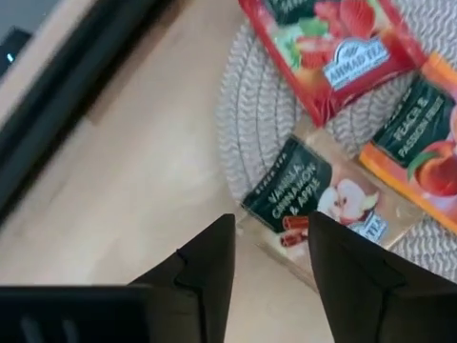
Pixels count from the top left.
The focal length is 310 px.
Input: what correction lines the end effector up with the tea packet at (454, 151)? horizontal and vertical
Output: Right: 89 millimetres / up: 16 millimetres
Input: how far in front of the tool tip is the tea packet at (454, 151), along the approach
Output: Around 44 millimetres
